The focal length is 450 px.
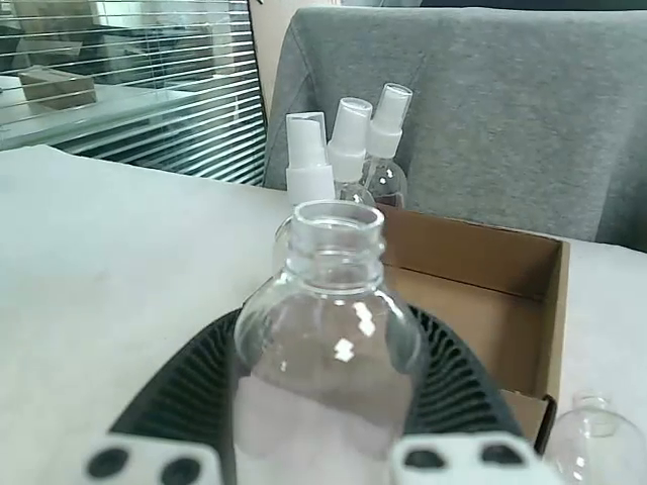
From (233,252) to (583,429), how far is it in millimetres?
280

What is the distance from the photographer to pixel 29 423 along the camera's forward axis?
23.8cm

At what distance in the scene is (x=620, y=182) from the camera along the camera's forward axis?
0.40 metres

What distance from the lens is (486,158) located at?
43.2 cm

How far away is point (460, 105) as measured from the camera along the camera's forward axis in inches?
16.76

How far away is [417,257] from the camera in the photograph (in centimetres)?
38.2

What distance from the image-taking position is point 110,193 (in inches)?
19.25

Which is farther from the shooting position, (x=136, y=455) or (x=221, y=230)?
(x=221, y=230)

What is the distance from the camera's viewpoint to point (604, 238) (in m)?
0.43

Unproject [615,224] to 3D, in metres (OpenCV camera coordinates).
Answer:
(0.262, -0.017, 0.425)

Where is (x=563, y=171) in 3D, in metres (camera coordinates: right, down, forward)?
(0.205, -0.064, 0.408)

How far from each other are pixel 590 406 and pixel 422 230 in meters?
0.17

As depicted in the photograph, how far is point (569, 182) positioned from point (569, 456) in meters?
0.26

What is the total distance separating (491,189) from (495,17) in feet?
0.49

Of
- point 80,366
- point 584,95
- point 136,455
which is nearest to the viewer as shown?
point 136,455

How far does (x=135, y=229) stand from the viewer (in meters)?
0.42

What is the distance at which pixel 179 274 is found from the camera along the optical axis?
0.36 metres

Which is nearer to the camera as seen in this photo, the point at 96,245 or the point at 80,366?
the point at 80,366

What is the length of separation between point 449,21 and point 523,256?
216mm

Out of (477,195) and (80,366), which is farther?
(477,195)

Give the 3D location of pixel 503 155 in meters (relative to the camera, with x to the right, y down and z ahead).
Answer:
(0.159, -0.082, 0.424)

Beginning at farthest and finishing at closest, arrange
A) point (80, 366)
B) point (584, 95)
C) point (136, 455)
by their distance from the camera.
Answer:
point (584, 95), point (80, 366), point (136, 455)

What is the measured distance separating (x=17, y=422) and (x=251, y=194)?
0.30 m
